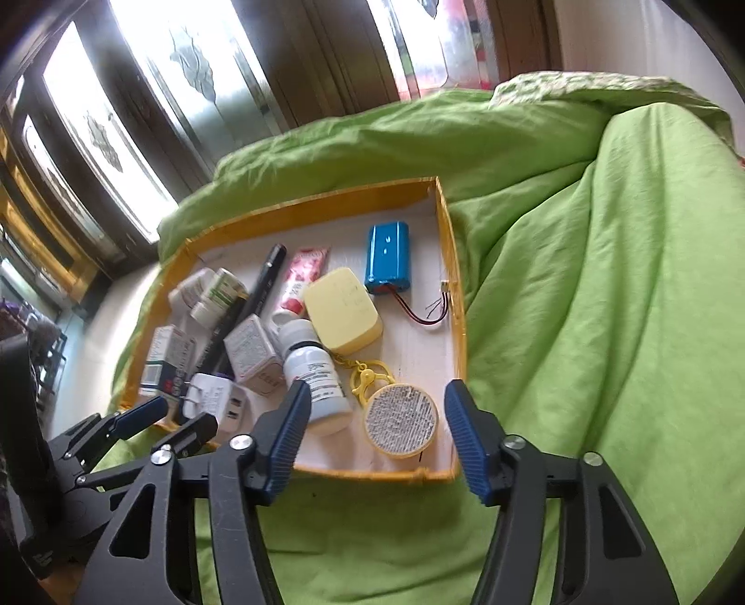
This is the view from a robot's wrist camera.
[request] Which arrow key, left or right, moves a cursor on this image from the white charger plug toward the blue battery pack?
A. right
B. left
[reply] A
[request] If this photo were flipped upside down, would the blue battery pack appear below the round yellow disc?
A. yes
B. no
[reply] A
[request] Which direction, right or left, would a camera pan that heads away from the white charger plug?
A. right
B. left
[reply] A
[request] Reading the image line by line, starting at the top like a page of text, which of the blue battery pack or the white charger plug comes later?
A. the blue battery pack
B. the white charger plug
[reply] B
